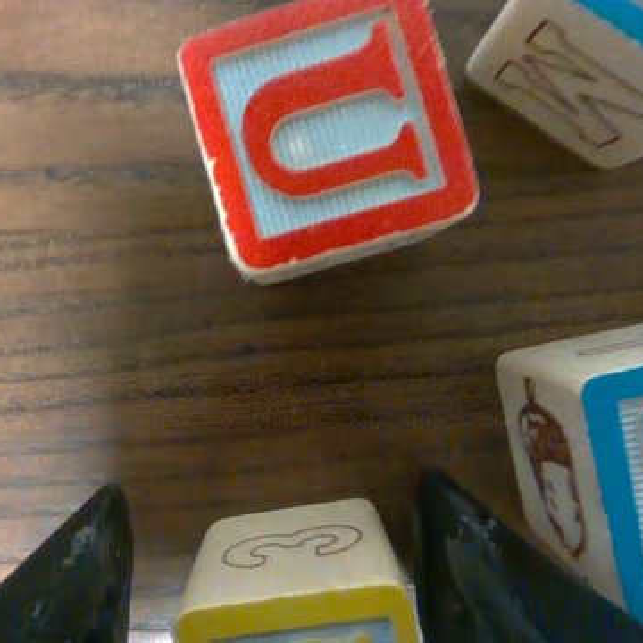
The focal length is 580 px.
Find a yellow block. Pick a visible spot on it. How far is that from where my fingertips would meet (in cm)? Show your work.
Where the fingertips would meet: at (257, 531), depth ≈ 9.5 cm
Yellow block: at (292, 572), depth ≈ 7.4 cm
Forward = object depth − fingertip depth = 7.4 − 9.5 = -2.1 cm
Right of the fingertips ≈ 0.4 cm
Down from the fingertips ≈ -0.2 cm
Total distance = √(forward² + right² + down²) = √((-2.1)² + 0.4² + (-0.2)²) = 2.1 cm
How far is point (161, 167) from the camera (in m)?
0.10
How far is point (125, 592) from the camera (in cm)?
9.3
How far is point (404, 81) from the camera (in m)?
0.07
